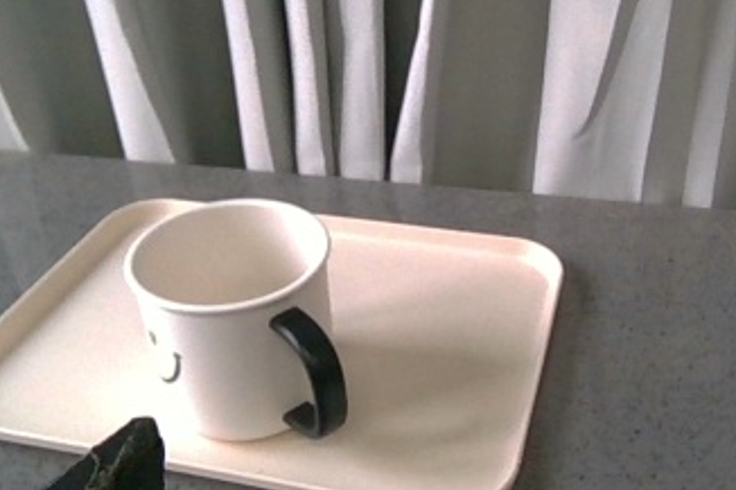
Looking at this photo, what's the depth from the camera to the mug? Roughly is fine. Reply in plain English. Around 46 centimeters.
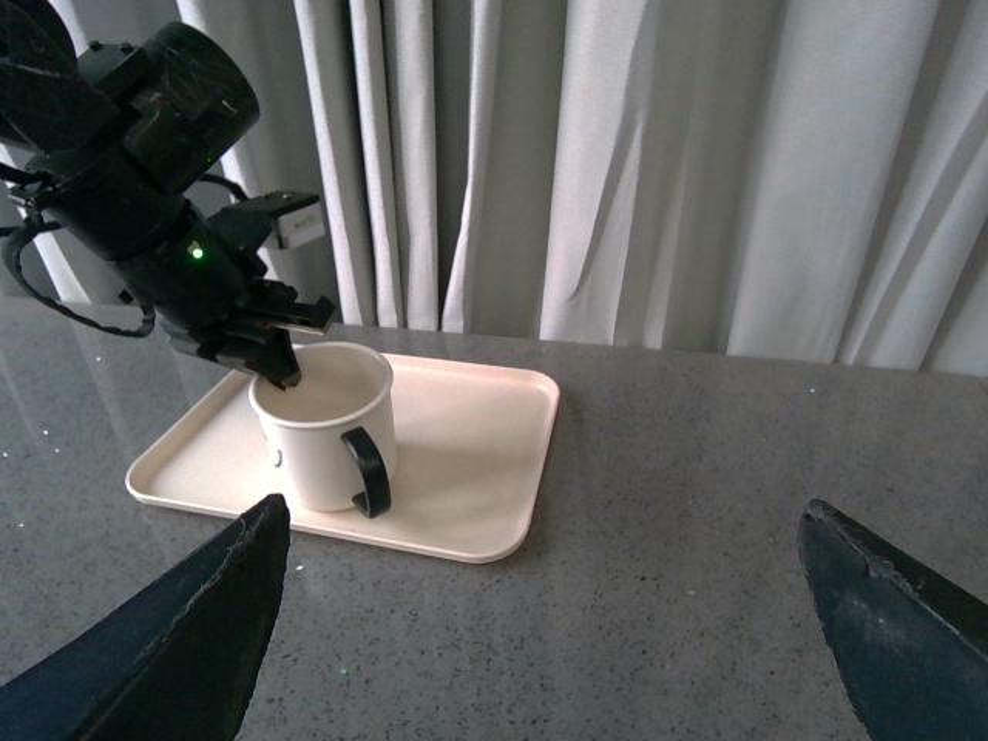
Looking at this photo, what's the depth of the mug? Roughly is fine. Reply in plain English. Around 37 centimeters.
